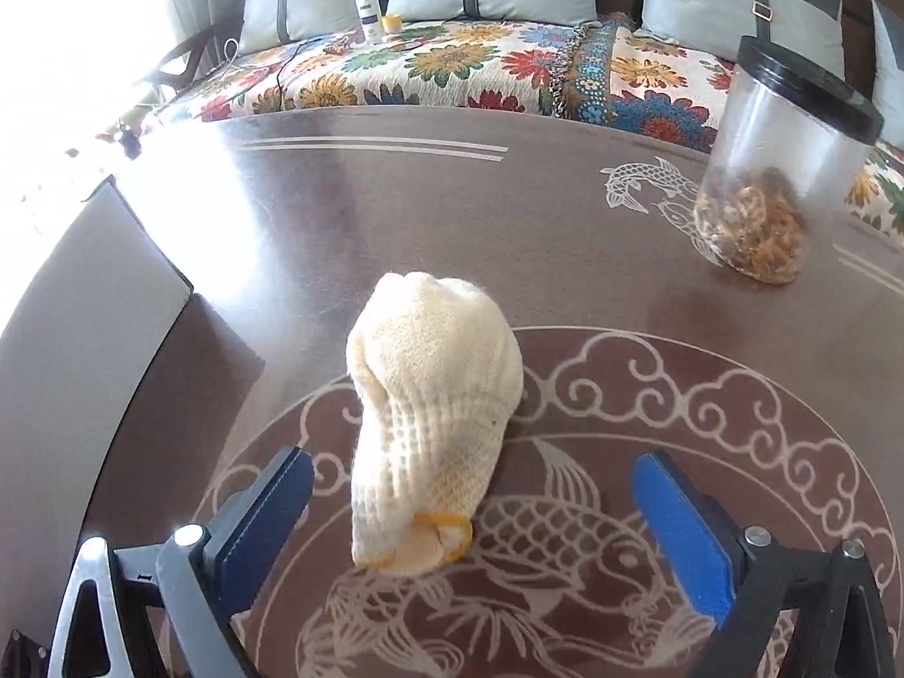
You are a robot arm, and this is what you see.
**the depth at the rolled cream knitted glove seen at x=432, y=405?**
around 4.4 inches

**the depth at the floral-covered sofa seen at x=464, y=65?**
around 21.0 inches

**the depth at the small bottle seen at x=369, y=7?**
around 24.4 inches

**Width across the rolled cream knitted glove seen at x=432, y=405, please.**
around 1.9 inches

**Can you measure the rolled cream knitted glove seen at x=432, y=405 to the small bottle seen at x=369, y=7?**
around 36.4 inches

